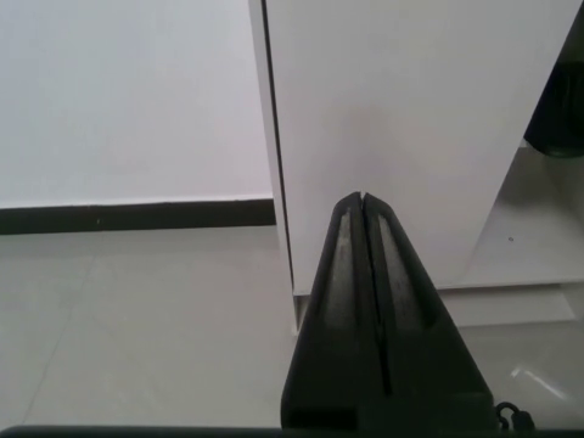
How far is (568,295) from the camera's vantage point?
575mm

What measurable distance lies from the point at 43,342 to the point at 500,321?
0.679 m

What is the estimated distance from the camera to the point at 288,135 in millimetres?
321

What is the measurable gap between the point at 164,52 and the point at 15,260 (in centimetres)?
44.8

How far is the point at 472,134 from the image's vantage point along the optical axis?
1.049 ft

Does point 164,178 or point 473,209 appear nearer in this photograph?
point 473,209

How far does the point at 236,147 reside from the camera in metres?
0.610

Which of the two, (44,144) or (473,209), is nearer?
(473,209)

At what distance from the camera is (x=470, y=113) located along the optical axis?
0.306 meters

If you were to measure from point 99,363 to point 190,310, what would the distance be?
0.139 metres

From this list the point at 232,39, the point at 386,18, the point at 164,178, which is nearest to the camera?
the point at 386,18

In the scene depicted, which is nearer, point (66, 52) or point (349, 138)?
point (349, 138)

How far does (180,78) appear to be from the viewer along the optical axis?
1.773 ft

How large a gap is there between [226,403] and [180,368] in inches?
3.37

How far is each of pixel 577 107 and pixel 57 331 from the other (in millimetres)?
724

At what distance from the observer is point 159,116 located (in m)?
0.579

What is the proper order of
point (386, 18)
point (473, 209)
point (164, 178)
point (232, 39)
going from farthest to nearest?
point (164, 178) > point (232, 39) > point (473, 209) > point (386, 18)

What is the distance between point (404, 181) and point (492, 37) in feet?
0.447

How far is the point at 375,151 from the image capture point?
0.333 metres

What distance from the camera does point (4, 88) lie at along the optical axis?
55.8 cm

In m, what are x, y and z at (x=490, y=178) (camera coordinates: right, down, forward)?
(0.184, -0.038, 0.354)

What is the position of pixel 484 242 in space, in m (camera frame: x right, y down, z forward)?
(0.262, 0.032, 0.519)

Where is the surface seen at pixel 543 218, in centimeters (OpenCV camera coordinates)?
(35.9, -0.1, 53.7)
